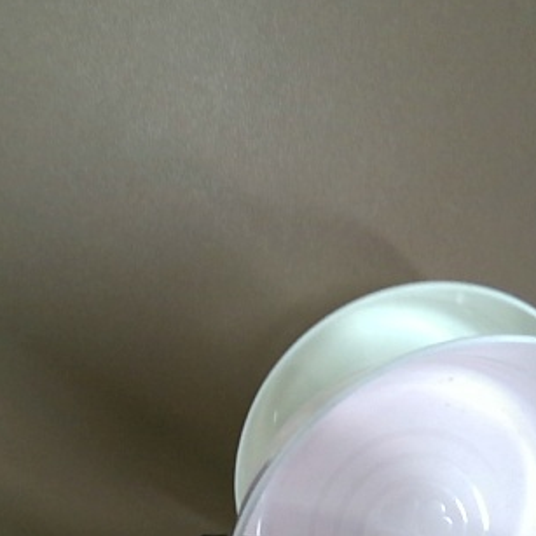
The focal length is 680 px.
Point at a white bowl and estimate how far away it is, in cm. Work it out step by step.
Pixel: (386, 323)
Endpoints: (243, 430), (510, 296)
Apparent size = √((510 - 243)² + (430 - 296)²) = 299 px
Actual size ≈ 10.6 cm
Distance = focal length × actual size / apparent size = 680 × 10.6 / 299 = 24.1 cm
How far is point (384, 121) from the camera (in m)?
0.230
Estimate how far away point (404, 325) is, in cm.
23.2
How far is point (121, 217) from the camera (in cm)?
22.8
